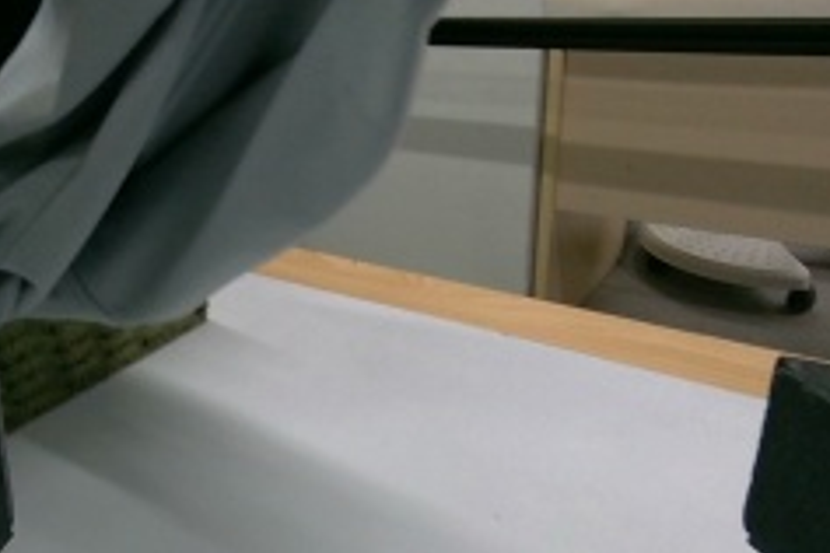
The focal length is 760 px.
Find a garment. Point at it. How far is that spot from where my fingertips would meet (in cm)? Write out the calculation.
Where the fingertips would meet: at (366, 390), depth ~ 11.2 cm
Garment: at (180, 124), depth ~ 25.4 cm
Ahead = object depth - fingertip depth = 25.4 - 11.2 = 14.2 cm
Right of the fingertips ~ -5.1 cm
Down from the fingertips ~ -7.9 cm
Total distance = sqrt(ahead**2 + right**2 + down**2) = sqrt(14.2**2 + (-5.1)**2 + (-7.9)**2) = 17.0 cm
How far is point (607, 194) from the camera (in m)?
1.425
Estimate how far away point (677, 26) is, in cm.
96.6
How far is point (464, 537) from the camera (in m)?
0.309
